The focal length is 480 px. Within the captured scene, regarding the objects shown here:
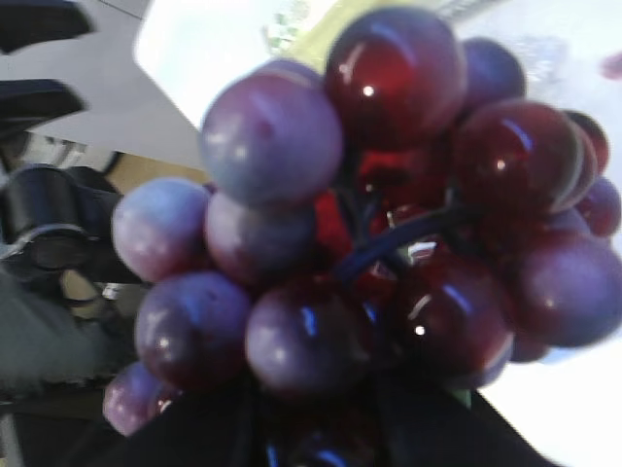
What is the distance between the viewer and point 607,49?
1.016ft

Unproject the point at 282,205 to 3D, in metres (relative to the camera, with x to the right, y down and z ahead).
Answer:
(-0.005, -0.002, 0.079)

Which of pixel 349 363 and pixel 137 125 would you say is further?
pixel 137 125

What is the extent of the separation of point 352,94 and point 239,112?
0.062ft

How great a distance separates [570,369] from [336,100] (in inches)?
11.70

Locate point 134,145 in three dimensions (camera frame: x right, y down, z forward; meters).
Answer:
(-0.544, -0.214, 1.465)

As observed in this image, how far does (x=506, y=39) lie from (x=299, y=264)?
0.333 m

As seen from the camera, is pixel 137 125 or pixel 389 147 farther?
pixel 137 125

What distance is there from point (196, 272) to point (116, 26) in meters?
1.062

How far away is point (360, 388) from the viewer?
3.41 inches

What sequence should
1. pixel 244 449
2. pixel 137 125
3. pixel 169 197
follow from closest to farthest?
pixel 244 449
pixel 169 197
pixel 137 125

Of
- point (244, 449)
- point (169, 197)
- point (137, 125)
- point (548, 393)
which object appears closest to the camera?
point (244, 449)

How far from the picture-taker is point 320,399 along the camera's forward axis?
0.078 m

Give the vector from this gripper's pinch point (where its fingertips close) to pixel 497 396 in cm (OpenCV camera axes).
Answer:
(12.8, 9.9, 20.9)

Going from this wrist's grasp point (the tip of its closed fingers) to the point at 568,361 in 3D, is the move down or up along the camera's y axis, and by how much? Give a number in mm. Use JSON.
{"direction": "down", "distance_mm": 67}

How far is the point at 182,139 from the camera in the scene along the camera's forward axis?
60.33 inches

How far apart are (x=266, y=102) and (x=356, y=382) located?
48 mm

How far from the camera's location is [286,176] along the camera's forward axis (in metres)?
0.074

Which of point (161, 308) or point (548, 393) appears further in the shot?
point (548, 393)

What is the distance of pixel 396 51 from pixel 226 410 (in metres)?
0.062

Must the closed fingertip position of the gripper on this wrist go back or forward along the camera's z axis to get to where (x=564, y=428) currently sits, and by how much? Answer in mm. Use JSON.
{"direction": "forward", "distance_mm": 180}

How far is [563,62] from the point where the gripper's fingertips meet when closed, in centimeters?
29.7

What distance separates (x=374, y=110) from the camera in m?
0.078

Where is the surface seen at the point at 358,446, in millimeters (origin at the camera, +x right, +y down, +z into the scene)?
(7, 37, 77)

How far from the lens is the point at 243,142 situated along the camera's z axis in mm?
72

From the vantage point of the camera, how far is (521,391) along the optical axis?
0.321 m

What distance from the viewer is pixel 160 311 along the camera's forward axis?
0.264ft
